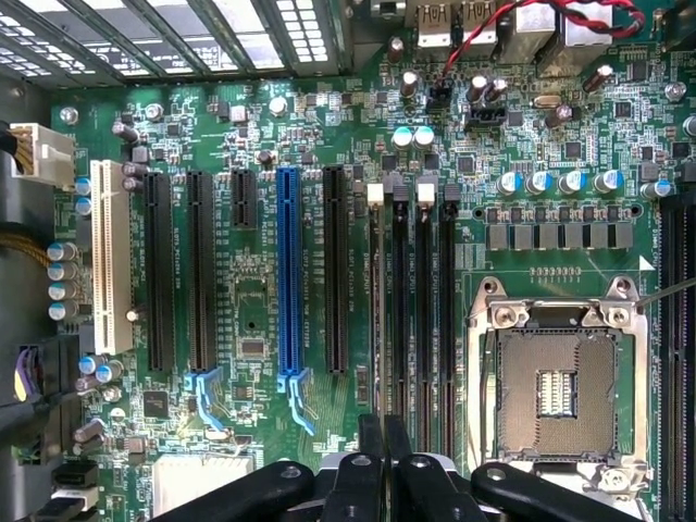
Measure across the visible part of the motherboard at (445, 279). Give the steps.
Actual size ≈ 27.6 cm
Edges: (57, 281), (679, 278)
Size in pixels = √((679 - 57)² + (281 - 278)²) = 622 px
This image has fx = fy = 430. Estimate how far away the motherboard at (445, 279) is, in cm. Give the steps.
Depth = focal length · actual size / size in pixels = 430 · 27.6 / 622 = 19.1 cm
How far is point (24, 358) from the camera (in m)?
0.175
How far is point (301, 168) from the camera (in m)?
0.194
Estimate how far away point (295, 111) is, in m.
0.194
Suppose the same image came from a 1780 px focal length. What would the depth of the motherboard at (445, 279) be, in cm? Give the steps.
Depth = focal length · actual size / size in pixels = 1780 · 27.6 / 622 = 79.0 cm
